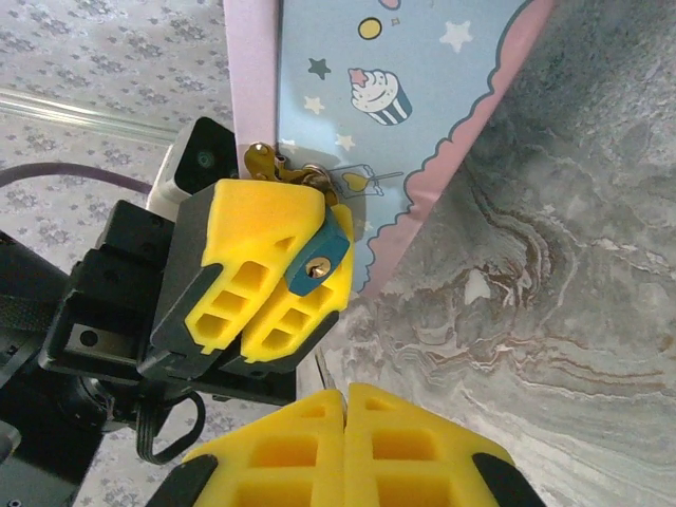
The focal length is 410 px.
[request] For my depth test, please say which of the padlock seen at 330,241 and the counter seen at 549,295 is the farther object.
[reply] the counter
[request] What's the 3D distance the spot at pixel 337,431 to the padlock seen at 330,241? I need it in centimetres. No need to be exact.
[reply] 6 centimetres
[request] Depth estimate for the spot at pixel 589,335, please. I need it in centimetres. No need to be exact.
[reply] 14 centimetres
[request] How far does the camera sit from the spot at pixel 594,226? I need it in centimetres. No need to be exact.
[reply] 15 centimetres
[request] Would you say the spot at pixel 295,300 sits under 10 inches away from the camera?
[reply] yes
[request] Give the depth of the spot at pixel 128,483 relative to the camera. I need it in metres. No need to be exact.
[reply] 0.61 metres
